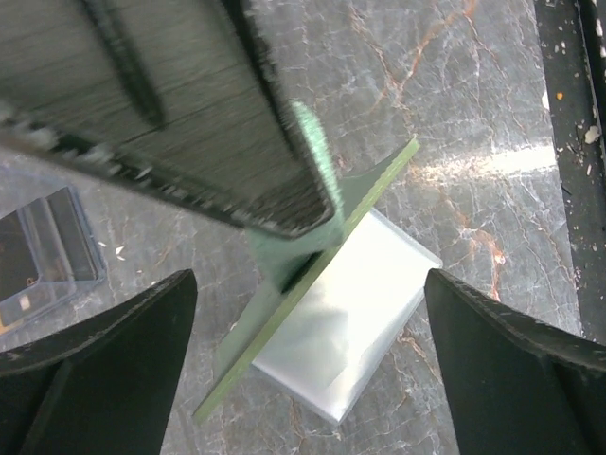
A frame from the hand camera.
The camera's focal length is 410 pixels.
Prompt: Point column 560, row 332 — depth? Report lengths in cm.
Response: 8.9

Prompt: Tell me how far into the scene point column 554, row 172 sits, measured from the camera. Report lengths in cm.
Response: 26.0

Prompt: Compute the depth difference, point column 384, row 212 minus point column 52, row 340. Report lengths in cm.
Response: 19.8

Prompt: Say the depth of point column 393, row 41. Report lengths in cm.
Response: 29.7

Prompt: Work out how far point column 205, row 391 is from the camera's viewpoint. Report lengths in cm.
Response: 30.7

Prompt: does the camera sit more than 5 centimeters from point column 587, row 354
Reply YES or NO.
Response: YES

